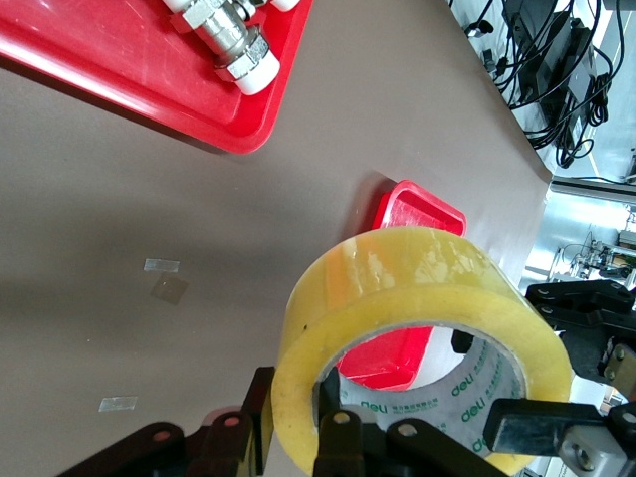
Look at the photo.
What depth does the camera see pixel (176, 181) at, in centimetres? A rough figure will do.
=> 34
Distance between pixel (4, 256) and pixel (258, 382) please
(Unit: centimetres) A rough figure will do.
=> 23
What is the depth value of pixel (4, 256), in centimetres? A rough figure will do.
=> 26
Depth estimate for pixel (164, 445), please. (Unit: centimetres) A rough figure will do.
=> 10
Please identify which of pixel (492, 200) and pixel (258, 382) is nearest the camera.
=> pixel (258, 382)
Report the point-to-point distance between pixel (176, 181) and pixel (492, 200). (Unit: centimetres) A rough figure will do.
=> 71
Measure pixel (593, 46) to pixel (164, 445), straight line. (Unit: centimetres) A rough figure will do.
=> 113
Looking at this photo, what's the depth of pixel (593, 46), in centimetres? A rough figure will do.
=> 87
